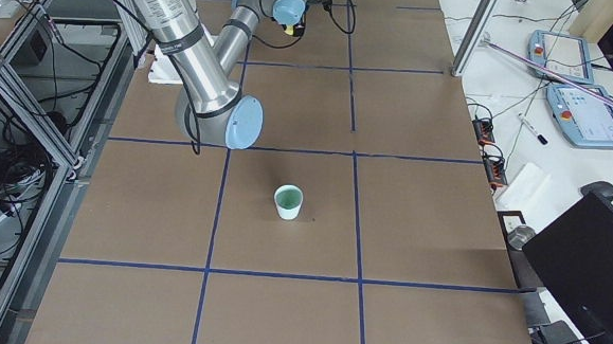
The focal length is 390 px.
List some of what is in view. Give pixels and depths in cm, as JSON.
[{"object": "black computer monitor", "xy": [583, 246], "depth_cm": 80.5}, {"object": "orange black connector strip", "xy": [496, 167], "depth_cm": 128.7}, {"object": "white folded paper towel", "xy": [530, 181], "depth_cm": 128.1}]
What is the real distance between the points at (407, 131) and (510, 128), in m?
0.447
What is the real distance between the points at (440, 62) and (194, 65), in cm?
106.8
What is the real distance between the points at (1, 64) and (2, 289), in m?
0.961
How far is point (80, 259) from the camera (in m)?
1.038
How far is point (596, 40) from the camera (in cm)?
172.2
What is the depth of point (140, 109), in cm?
134.6
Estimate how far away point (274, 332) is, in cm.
93.4
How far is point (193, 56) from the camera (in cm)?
74.7
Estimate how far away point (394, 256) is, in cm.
104.4
